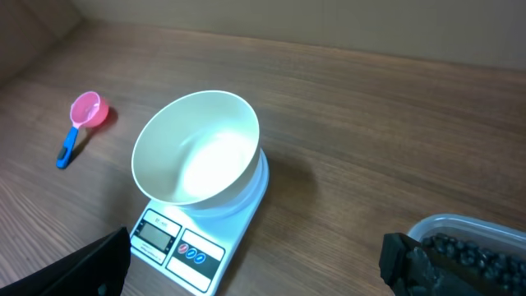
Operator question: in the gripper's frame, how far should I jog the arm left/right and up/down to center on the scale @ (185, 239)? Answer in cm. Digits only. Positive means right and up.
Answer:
-10.0, -18.5
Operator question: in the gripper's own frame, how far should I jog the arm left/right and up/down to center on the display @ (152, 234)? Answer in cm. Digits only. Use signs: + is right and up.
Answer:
-15.1, -19.1
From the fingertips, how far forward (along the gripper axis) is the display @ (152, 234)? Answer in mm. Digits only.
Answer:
211
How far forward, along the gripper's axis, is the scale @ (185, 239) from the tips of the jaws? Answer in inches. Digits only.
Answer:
7.7
